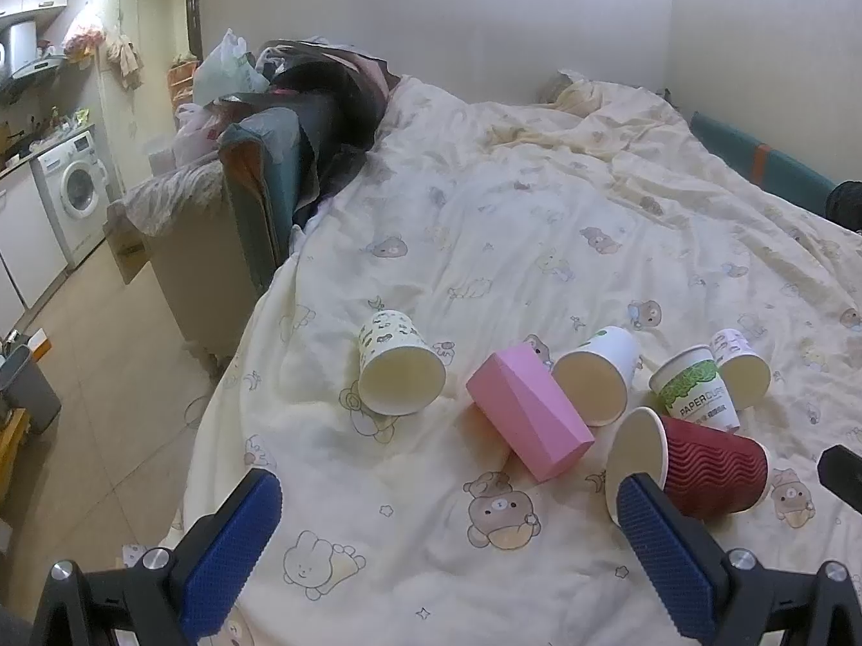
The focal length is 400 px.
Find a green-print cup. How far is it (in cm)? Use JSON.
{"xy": [394, 361], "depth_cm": 30.1}
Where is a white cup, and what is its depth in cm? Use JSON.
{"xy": [598, 376], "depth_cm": 30.2}
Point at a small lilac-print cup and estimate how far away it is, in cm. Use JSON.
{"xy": [740, 366], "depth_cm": 31.7}
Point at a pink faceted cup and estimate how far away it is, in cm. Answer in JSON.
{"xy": [529, 419], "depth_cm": 27.8}
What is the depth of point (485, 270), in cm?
49.0
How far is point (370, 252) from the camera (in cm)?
45.0
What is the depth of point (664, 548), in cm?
7.7
